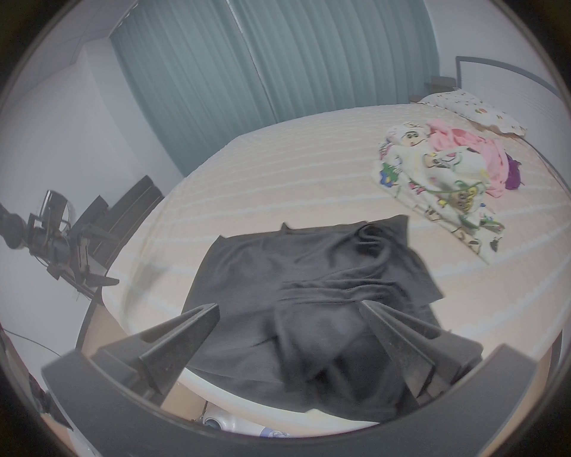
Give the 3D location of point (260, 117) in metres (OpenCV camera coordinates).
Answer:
(-0.251, -1.131, 1.350)

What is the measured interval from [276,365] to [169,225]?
1.615ft

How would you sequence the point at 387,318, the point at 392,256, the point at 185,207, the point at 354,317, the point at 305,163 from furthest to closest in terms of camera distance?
the point at 185,207, the point at 305,163, the point at 392,256, the point at 354,317, the point at 387,318

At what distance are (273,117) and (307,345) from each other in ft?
5.66

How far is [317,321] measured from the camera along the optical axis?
13.1 centimetres

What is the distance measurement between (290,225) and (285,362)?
194 millimetres

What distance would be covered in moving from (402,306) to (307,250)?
0.402ft

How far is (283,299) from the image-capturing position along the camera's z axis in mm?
158

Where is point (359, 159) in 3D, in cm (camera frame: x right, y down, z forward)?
(18.6, -17.6, 34.6)

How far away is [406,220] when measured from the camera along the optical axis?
16.8 cm

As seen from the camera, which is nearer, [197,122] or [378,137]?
[378,137]

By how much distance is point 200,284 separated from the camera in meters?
0.21

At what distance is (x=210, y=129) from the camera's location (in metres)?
1.49

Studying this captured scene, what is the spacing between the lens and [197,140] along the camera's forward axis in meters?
1.61

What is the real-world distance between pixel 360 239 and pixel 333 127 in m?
0.65

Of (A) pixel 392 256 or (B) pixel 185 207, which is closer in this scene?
(A) pixel 392 256

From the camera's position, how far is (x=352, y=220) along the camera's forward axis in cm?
22.7

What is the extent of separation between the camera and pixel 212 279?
0.21 meters

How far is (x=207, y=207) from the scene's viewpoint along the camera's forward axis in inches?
16.01

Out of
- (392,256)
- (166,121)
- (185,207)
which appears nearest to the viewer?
(392,256)

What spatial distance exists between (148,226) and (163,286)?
1.285 feet

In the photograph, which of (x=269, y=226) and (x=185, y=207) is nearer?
(x=269, y=226)

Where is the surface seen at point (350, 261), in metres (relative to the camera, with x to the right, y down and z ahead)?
(0.073, 0.036, 0.163)
